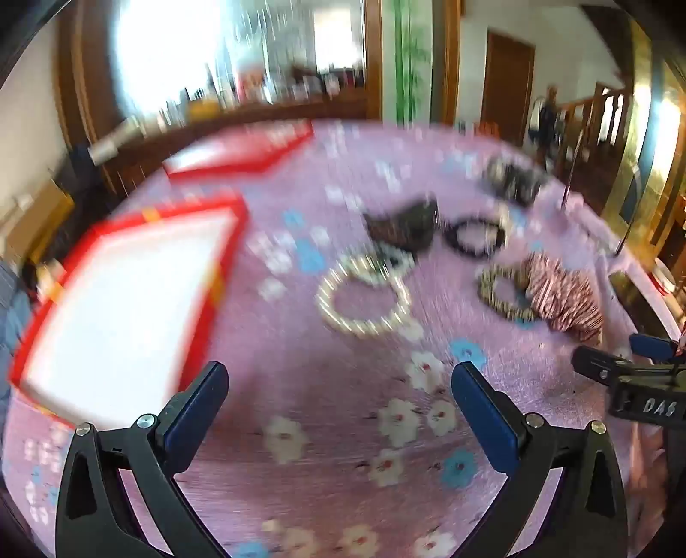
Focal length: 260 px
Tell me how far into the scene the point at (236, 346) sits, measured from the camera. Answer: 16.5 cm
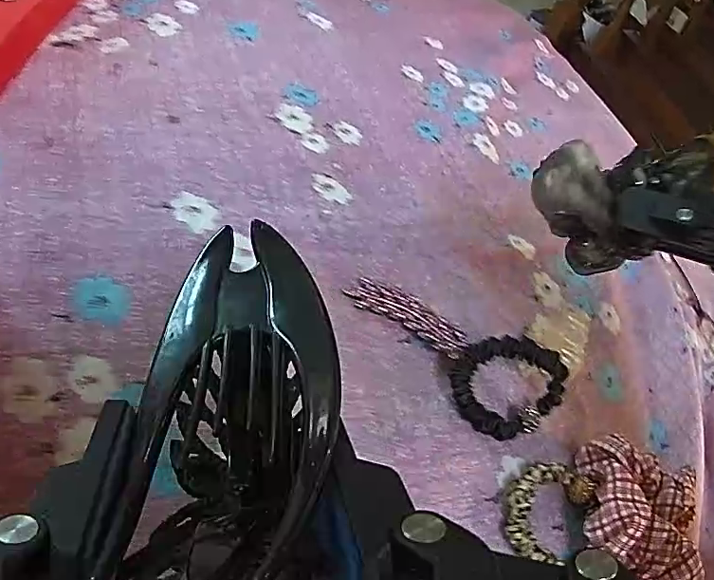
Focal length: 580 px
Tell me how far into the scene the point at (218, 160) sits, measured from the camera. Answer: 30.8 cm
